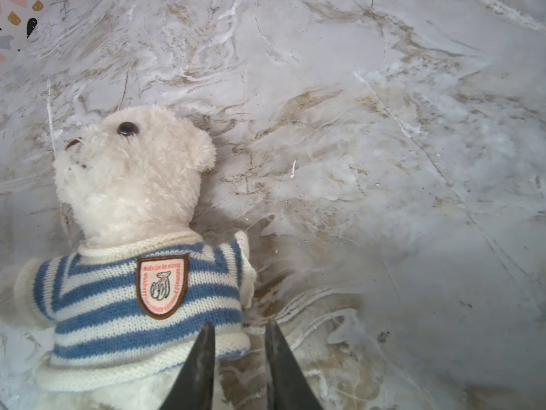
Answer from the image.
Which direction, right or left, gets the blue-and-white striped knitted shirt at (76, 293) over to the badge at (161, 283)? Right
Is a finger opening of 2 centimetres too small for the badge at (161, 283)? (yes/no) Yes
